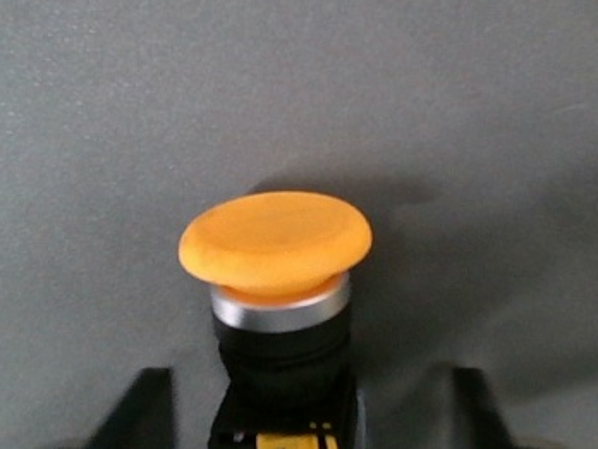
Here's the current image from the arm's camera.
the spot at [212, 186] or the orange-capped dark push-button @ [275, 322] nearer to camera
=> The orange-capped dark push-button @ [275, 322].
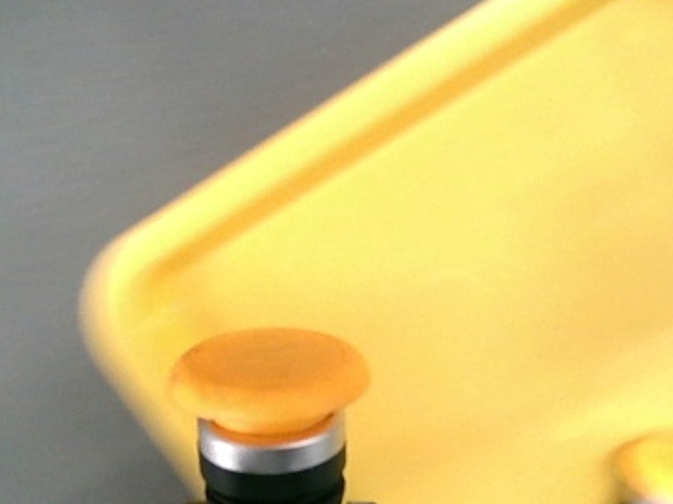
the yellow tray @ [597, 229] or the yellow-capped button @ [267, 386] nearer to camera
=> The yellow-capped button.
